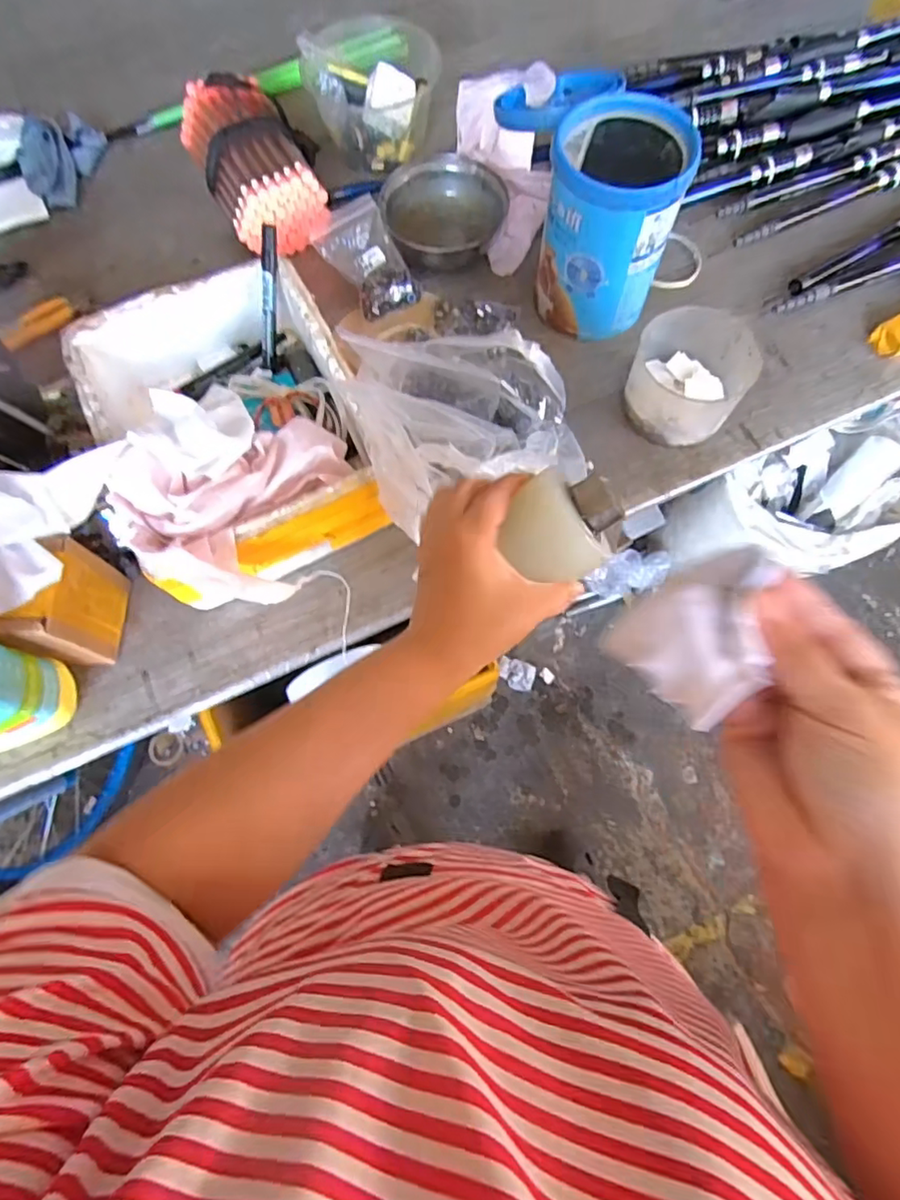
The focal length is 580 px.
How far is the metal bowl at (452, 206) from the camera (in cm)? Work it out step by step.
Edges: (378, 204), (509, 204)
Real size ≈ 15.7 cm
Apparent size = 509 - 378 = 131 px
Distance from the camera = focal length × real size / apparent size = 580 × 15.7 / 131 = 69.5 cm
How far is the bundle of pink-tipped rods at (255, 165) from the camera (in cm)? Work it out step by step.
Edges: (203, 78), (303, 251)
Real size ≈ 24.0 cm
Apparent size = √((303 - 203)² + (251 - 78)²) = 200 px
Distance from the camera = focal length × real size / apparent size = 580 × 24.0 / 200 = 69.6 cm
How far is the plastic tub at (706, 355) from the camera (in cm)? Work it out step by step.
Edges: (693, 306), (693, 445)
Real size ≈ 14.4 cm
Apparent size = 445 - 306 = 139 px
Distance from the camera = focal length × real size / apparent size = 580 × 14.4 / 139 = 60.1 cm
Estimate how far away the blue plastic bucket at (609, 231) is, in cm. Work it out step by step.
Edges: (649, 95), (557, 331)
Real size ≈ 26.0 cm
Apparent size = √((649 - 557)² + (331 - 95)²) = 253 px
Distance from the camera = focal length × real size / apparent size = 580 × 26.0 / 253 = 59.6 cm
